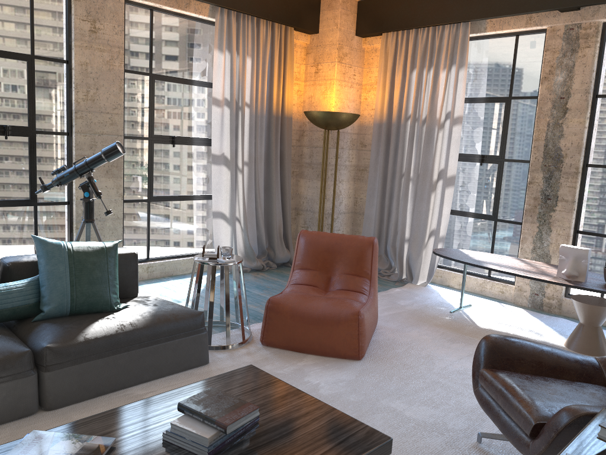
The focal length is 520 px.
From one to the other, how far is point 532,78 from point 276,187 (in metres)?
2.95

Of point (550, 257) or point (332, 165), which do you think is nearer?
point (550, 257)

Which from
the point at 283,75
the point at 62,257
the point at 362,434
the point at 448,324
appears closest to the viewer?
the point at 362,434

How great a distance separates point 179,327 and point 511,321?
303 centimetres

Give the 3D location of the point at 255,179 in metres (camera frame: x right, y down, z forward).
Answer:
(-0.54, -0.55, 5.97)

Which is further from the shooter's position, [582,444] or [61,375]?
[61,375]

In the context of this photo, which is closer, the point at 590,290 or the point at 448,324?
the point at 590,290

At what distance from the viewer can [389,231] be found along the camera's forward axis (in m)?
6.19

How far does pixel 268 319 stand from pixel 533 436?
80.1 inches

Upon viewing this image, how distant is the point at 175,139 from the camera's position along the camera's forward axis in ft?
18.0

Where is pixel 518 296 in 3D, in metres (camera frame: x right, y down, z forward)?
(2.18, 0.70, 5.32)

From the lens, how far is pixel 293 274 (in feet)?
14.1

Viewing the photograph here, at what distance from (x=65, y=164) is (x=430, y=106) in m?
3.70

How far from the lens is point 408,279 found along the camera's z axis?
583 centimetres

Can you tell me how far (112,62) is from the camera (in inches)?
190

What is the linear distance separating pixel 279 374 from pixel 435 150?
3269 mm

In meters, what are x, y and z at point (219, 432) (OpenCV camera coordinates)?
(-0.31, 0.76, 1.94)

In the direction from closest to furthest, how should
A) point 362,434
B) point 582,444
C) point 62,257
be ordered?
1. point 582,444
2. point 362,434
3. point 62,257

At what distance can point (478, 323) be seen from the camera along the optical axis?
4615 mm

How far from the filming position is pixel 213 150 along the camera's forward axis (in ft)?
18.4

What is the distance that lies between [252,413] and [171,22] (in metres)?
4.41

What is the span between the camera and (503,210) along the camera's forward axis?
546 centimetres

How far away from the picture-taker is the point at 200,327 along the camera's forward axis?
3372 mm
